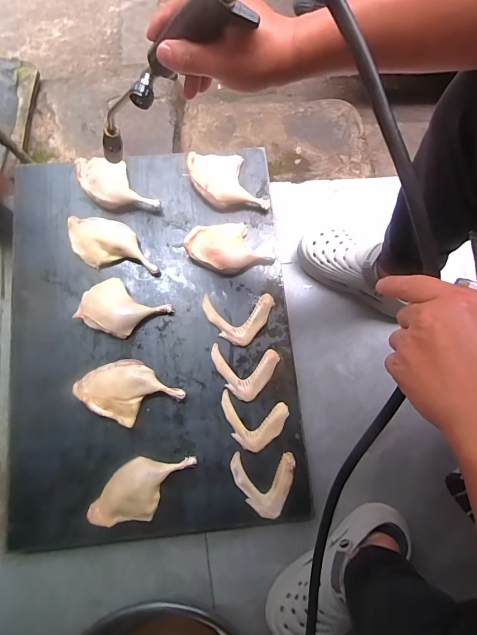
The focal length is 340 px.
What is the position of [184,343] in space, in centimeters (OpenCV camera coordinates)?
(-9.6, 4.6, 61.3)

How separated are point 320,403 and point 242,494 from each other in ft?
0.720

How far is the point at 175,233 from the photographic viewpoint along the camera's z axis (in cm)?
66.6

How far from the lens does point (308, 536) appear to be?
0.594 meters

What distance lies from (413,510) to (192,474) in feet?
1.341

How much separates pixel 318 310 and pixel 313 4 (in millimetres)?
860

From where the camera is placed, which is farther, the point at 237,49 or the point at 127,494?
the point at 127,494

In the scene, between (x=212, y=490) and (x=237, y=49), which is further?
(x=212, y=490)

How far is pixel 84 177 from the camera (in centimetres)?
64.7

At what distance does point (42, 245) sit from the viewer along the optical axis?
2.143ft

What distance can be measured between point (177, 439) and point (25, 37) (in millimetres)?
1847

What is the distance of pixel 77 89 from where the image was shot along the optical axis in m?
0.855

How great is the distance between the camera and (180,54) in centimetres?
30.0

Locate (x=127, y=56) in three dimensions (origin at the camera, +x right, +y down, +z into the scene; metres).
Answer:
(-0.464, -1.089, 1.431)

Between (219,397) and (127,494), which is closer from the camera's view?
(127,494)

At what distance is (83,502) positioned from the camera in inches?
22.47

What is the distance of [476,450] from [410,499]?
0.554 meters

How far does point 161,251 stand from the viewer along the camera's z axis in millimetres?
655

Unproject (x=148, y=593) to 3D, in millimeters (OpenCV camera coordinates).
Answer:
(-152, 464, 578)

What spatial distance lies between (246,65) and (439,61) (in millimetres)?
157

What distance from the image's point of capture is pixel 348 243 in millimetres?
665

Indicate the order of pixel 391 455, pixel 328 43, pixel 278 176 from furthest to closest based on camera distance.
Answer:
pixel 278 176 → pixel 391 455 → pixel 328 43

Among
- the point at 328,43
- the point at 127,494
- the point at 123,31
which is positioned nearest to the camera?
the point at 328,43
